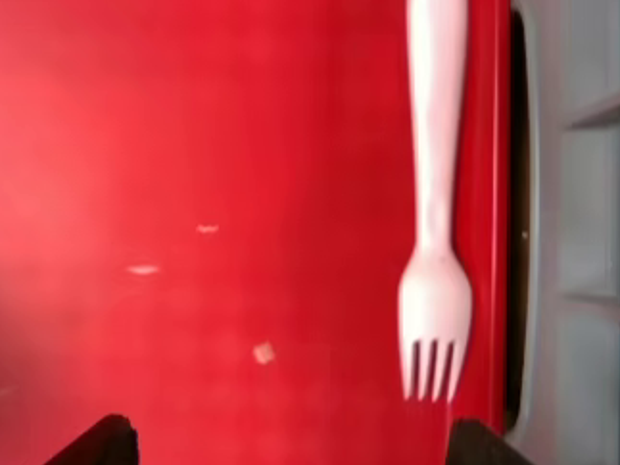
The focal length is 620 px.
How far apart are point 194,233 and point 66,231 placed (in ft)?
0.165

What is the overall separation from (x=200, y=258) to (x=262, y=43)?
86mm

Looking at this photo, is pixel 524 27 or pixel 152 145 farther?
pixel 152 145

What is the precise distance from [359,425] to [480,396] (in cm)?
4.6

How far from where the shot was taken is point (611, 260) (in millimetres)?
175

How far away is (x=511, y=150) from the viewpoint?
0.748ft

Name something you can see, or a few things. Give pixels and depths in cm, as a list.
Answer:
- red serving tray [66,162]: 23.9 cm
- white plastic fork [436,179]: 23.0 cm

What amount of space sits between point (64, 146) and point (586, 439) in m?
0.205

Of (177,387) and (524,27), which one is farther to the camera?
(177,387)

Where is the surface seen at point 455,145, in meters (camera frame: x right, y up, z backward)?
(0.054, 0.032, -0.231)

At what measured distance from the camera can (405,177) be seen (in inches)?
9.33

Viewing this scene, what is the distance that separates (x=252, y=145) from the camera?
0.238 meters

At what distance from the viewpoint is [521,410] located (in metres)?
0.210

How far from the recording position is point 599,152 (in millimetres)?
177

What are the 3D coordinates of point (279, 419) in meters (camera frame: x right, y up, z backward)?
(-0.012, -0.071, -0.236)

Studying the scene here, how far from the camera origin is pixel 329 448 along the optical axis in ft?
0.775

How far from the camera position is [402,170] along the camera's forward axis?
237 millimetres

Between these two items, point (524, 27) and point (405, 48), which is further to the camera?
point (405, 48)
